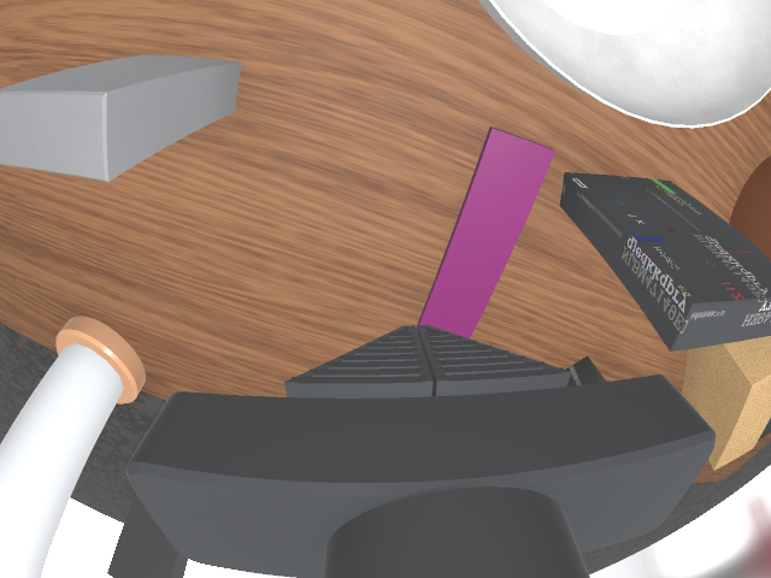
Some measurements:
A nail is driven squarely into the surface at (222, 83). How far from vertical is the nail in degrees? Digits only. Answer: 90
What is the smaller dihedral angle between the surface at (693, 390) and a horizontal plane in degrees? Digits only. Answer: 90
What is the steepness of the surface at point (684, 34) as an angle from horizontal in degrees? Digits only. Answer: 34
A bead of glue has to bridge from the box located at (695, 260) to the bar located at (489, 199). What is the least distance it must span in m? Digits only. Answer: 0.011
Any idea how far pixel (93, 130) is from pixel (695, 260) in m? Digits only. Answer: 0.188
